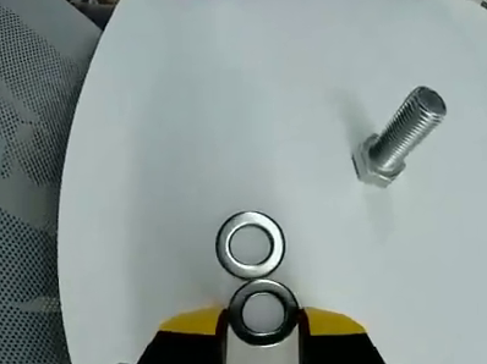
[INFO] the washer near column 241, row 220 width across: 36 mm.
